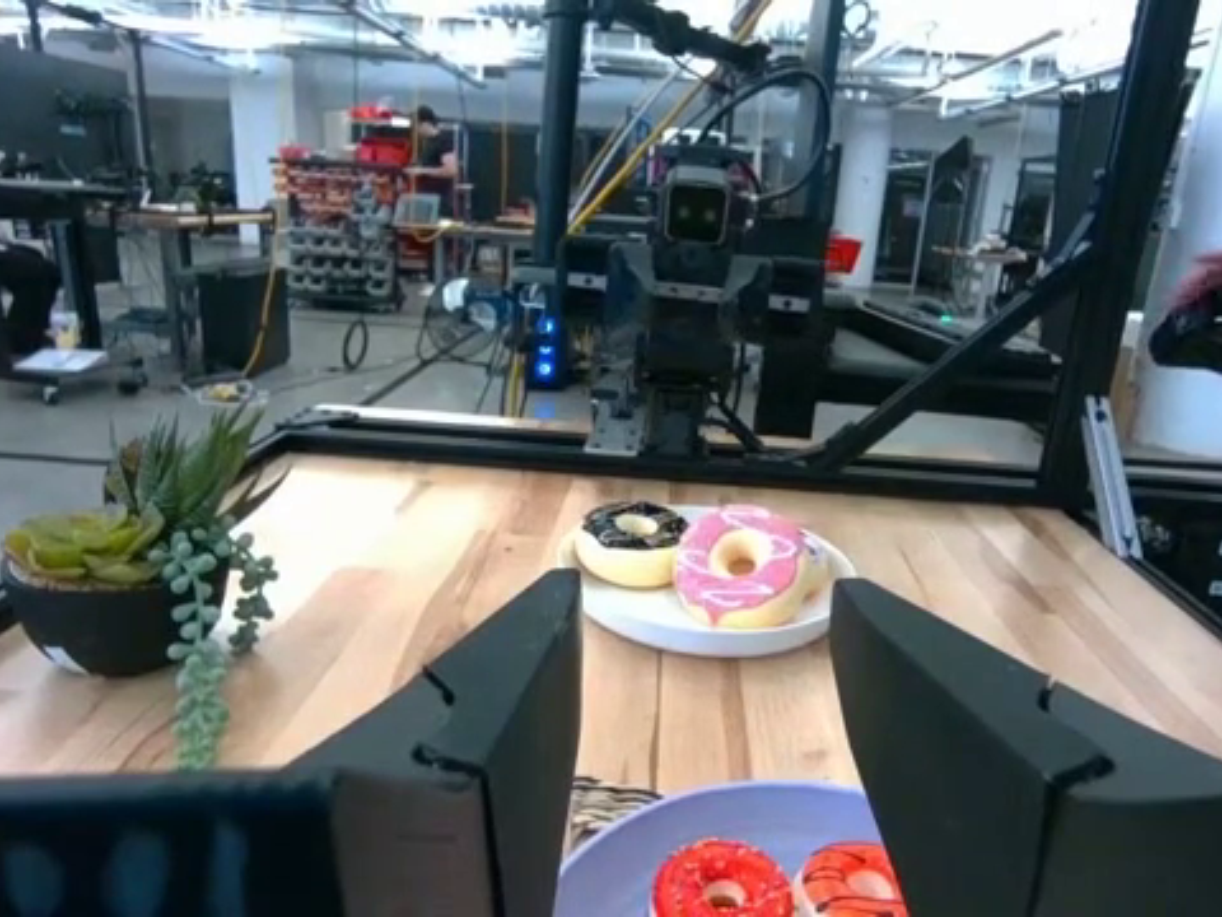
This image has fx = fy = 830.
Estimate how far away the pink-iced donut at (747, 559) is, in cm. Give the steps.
Real span ~ 8.7 cm
Edges: (678, 566), (813, 566)
Span in pixels = 813 - 678 = 135 px
Depth = focal length * real span / span in pixels = 830 * 8.7 / 135 = 53.5 cm
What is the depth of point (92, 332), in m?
3.745
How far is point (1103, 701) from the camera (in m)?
0.461
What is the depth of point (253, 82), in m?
4.448
